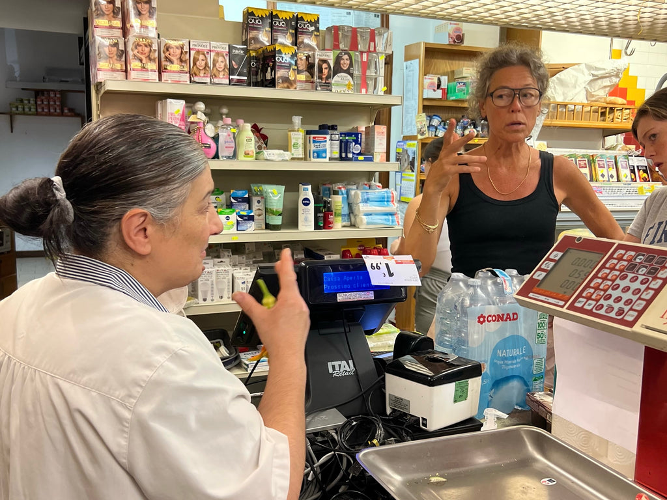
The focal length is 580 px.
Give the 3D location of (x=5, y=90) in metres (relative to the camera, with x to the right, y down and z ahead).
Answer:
(-5.94, -2.89, 10.42)

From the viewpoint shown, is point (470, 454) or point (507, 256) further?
point (507, 256)

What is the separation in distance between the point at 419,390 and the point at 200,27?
299 cm

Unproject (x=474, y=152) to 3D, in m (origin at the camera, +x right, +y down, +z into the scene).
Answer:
(0.53, -0.37, 2.18)

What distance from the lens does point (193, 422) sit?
0.85m

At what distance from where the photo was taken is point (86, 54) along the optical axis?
13.8 ft

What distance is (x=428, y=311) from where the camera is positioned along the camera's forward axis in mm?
3695

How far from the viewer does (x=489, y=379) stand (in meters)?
1.47

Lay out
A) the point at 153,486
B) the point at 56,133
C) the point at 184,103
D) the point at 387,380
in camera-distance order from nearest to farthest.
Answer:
the point at 153,486 → the point at 387,380 → the point at 184,103 → the point at 56,133

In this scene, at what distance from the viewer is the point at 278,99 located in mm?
3504

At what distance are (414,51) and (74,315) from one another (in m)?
5.12

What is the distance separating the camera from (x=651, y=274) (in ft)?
2.99

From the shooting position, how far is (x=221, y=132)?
3299 millimetres

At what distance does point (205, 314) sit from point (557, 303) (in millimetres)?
3027

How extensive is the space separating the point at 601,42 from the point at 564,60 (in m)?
0.49

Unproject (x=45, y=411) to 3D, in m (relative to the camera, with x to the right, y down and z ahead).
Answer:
(-0.44, 0.24, 0.87)

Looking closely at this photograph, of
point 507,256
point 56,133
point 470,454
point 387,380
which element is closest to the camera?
point 470,454

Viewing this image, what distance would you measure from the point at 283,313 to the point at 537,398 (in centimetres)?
66

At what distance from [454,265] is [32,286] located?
152 centimetres

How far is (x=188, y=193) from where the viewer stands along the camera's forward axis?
1.07 m

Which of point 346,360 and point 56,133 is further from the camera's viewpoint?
point 56,133

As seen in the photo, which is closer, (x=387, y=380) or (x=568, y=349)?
(x=568, y=349)

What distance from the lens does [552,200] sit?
208 centimetres
